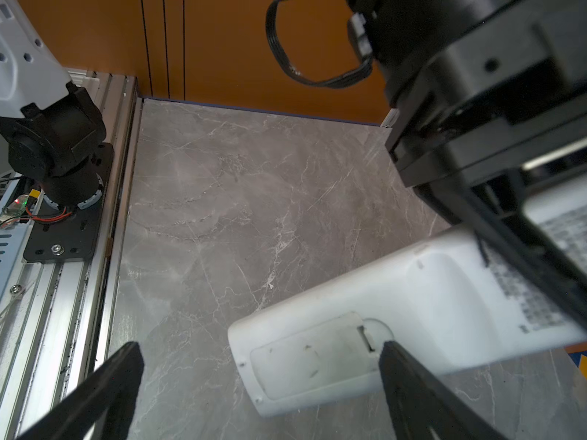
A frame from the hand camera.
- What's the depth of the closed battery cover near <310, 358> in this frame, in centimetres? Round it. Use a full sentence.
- Along the camera's viewing axis, the closed battery cover near <310, 358> is 12 centimetres out.
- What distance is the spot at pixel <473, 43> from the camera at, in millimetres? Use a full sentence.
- The camera is separated from the spot at pixel <473, 43> by 61 millimetres.
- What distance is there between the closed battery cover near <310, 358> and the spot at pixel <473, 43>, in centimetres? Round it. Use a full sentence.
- The segment joining the closed battery cover near <310, 358> and the spot at pixel <473, 43> has a length of 12 centimetres.
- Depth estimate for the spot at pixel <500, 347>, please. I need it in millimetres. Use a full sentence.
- In camera coordinates, the spot at pixel <500, 347> has a depth of 102 millimetres.
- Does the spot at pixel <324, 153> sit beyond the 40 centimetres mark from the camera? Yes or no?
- yes
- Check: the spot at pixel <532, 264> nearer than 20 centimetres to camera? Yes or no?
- yes
